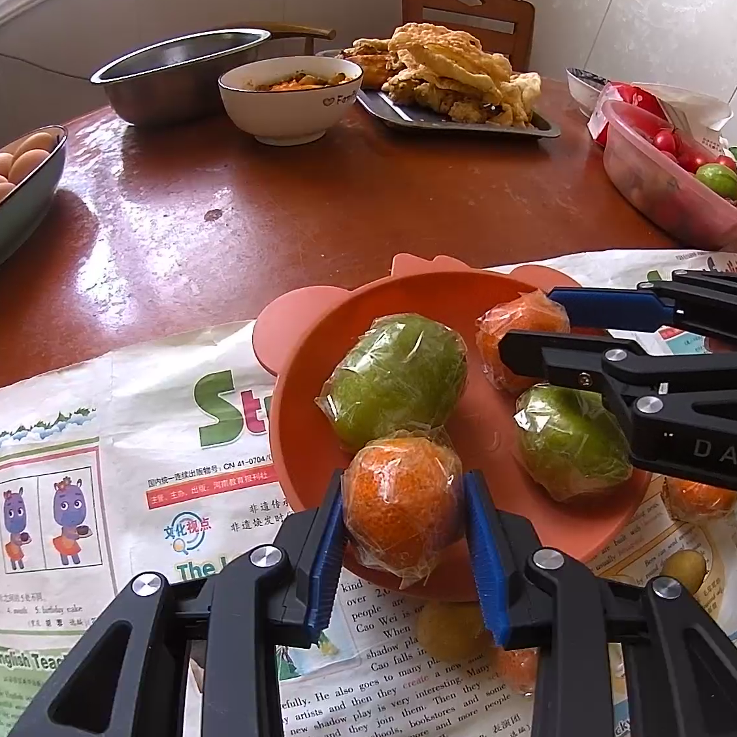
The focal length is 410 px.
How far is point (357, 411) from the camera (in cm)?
12.8
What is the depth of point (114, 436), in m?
0.136
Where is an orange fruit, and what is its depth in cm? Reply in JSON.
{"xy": [400, 484], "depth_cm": 10.0}
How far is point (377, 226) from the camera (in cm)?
22.8
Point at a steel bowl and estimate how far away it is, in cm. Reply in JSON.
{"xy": [164, 83], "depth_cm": 22.0}
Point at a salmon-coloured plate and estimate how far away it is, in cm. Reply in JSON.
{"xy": [309, 328], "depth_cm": 14.8}
